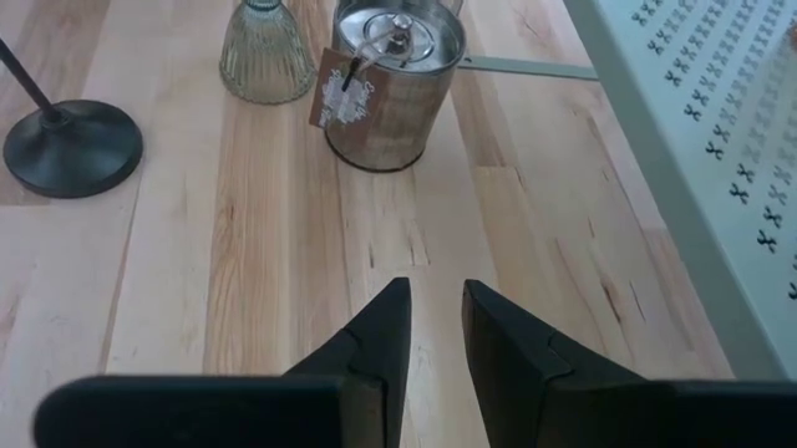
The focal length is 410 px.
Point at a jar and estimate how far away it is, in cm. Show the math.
Position in the image: (392, 86)
Endpoints: (322, 64), (445, 94)
Span in pixels = sqrt((445 - 322)^2 + (94 - 64)^2) = 127 px
Real span ≈ 7.2 cm
Depth = focal length * real span / span in pixels = 410 * 7.2 / 127 = 23.2 cm
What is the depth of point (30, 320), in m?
0.198
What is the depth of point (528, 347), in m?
0.067
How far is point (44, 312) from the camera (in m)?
0.201
